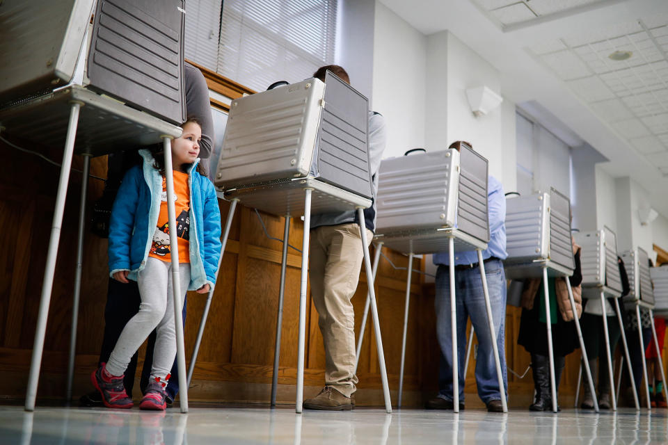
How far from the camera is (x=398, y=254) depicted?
3.89m

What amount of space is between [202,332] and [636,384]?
182 inches

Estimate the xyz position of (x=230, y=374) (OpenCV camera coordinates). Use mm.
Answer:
(-436, 641, 2670)

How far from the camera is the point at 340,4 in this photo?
428cm

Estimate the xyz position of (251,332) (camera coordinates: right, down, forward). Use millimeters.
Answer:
(-364, 487, 2797)

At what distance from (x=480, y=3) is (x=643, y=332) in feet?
10.7

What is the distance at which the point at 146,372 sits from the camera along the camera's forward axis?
6.79 feet

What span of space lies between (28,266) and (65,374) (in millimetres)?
376

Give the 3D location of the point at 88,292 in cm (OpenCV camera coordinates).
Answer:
(-86, 24, 221)

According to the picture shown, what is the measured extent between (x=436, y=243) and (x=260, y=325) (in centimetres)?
98

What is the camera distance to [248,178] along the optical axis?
7.62 feet

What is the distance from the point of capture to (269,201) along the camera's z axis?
8.30 ft

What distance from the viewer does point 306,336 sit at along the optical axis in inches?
122

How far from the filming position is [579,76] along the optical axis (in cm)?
539

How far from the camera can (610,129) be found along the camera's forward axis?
636 cm

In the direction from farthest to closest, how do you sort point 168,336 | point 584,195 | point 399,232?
point 584,195
point 399,232
point 168,336

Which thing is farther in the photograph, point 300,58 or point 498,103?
point 498,103

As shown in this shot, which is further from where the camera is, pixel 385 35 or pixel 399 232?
pixel 385 35

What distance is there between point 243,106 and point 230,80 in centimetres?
48

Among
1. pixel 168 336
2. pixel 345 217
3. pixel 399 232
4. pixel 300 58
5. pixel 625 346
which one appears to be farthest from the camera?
pixel 625 346

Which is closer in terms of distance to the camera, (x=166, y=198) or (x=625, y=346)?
(x=166, y=198)

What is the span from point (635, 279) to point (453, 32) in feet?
8.04

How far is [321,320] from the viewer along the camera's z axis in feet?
8.23
